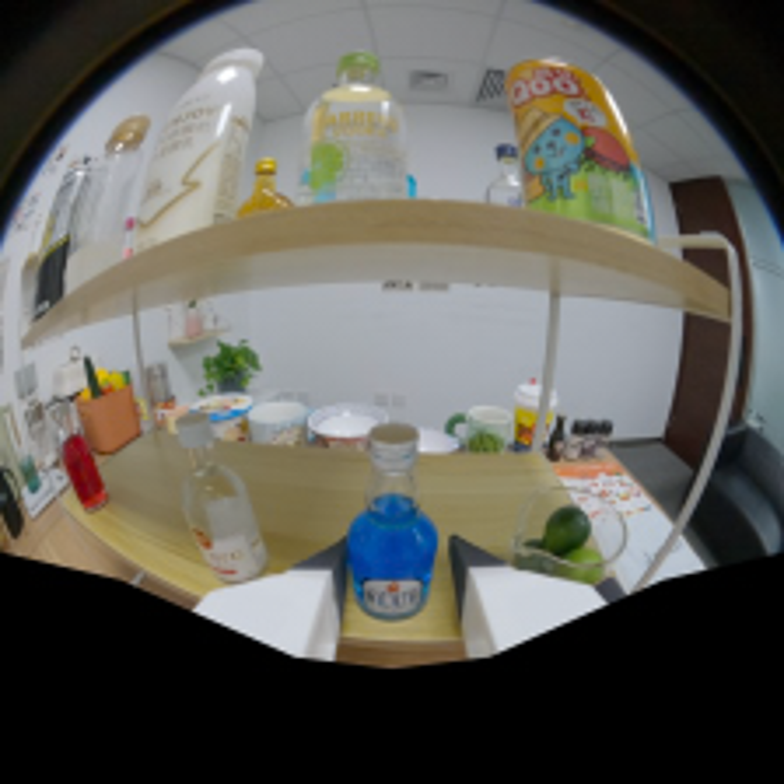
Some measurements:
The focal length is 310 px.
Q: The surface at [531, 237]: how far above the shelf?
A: ~164 millimetres.
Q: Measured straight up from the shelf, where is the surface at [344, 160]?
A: ~192 millimetres.
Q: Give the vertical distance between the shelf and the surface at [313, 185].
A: ~185 millimetres.
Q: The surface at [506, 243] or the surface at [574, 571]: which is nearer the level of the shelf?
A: The surface at [574, 571].
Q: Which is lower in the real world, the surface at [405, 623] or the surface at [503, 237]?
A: The surface at [405, 623].
